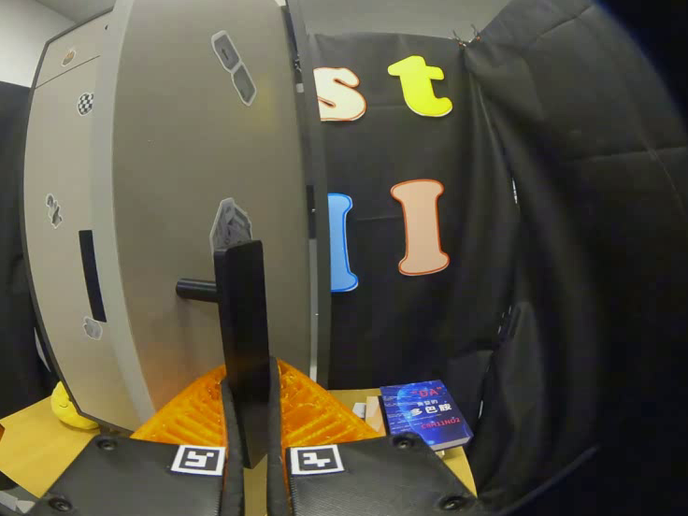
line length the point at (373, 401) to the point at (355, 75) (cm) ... 111.8
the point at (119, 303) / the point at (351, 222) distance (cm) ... 82.2
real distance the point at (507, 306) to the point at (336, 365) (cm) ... 60.7
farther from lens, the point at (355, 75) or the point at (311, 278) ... point at (355, 75)
